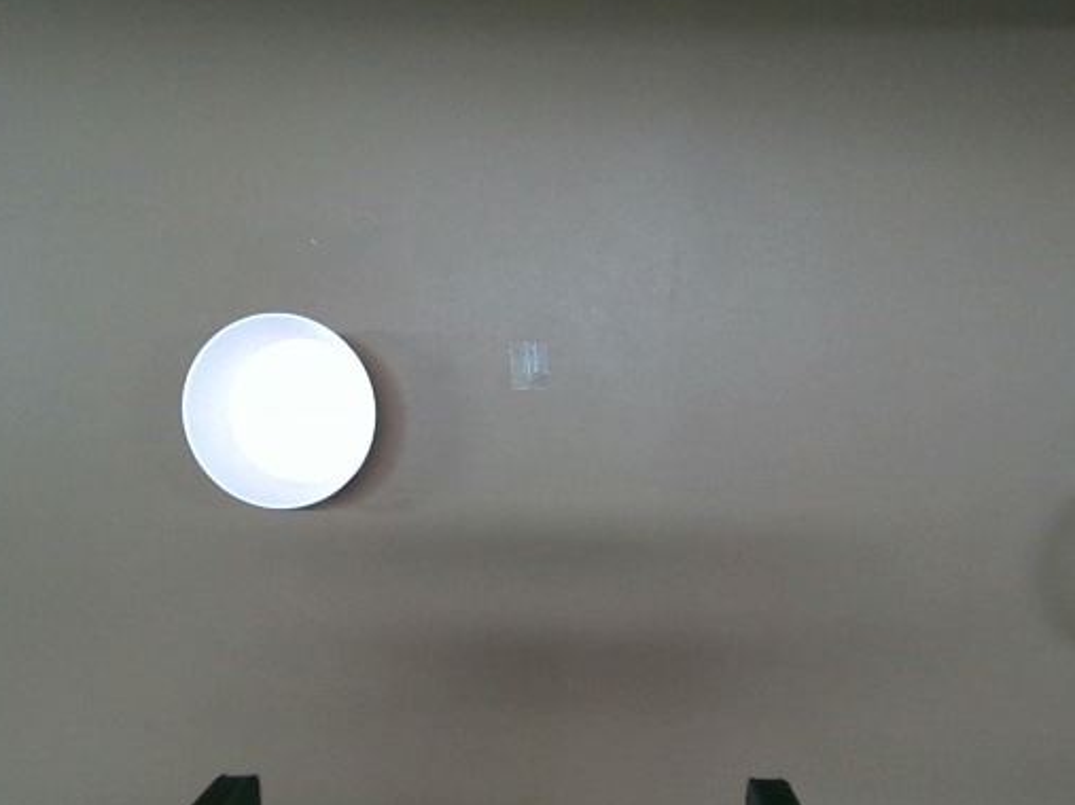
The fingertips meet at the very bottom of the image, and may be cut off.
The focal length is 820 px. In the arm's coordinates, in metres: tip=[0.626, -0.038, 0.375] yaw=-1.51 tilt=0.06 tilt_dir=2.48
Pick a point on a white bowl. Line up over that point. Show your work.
White bowl: pixel (280, 405)
Where the gripper would land: (565, 501)
Error right in the picture: about -0.187 m
Error up in the picture: about 0.067 m
Picture right, in the arm's axes = (cos(yaw), sin(yaw)) = (cos(-1.51), sin(-1.51)) = (0.061, -0.998)
Picture up, in the arm's axes = (-sin(yaw), cos(yaw)) = (0.998, 0.061)
Move = error right * picture right + error up * picture up = -0.187 * (0.061, -0.998) + 0.067 * (0.998, 0.061) = (0.055, 0.191) m
Goal = tip + move = (0.626, -0.038) + (0.055, 0.191) = (0.681, 0.153) m
Length of the move = sqrt(0.055^2 + 0.191^2) = 0.199 m
Already lined up (within 0.02 m)? 0.199 >= 0.02, so no
